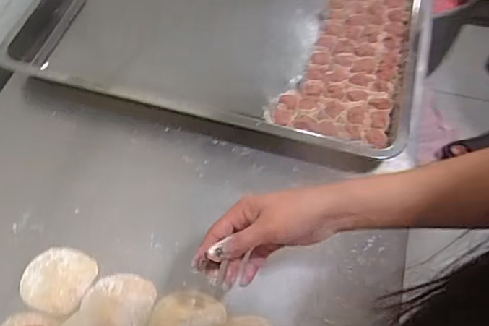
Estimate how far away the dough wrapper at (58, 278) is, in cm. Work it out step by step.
Edges: (76, 249), (36, 311)
Physical size ≈ 8.8 cm
Size in the image = √((76 − 36)² + (311 − 249)²) = 74 px
Focal length ≈ 470 px
Distance = focal length × physical size / size in the image = 470 × 8.8 / 74 = 55.9 cm
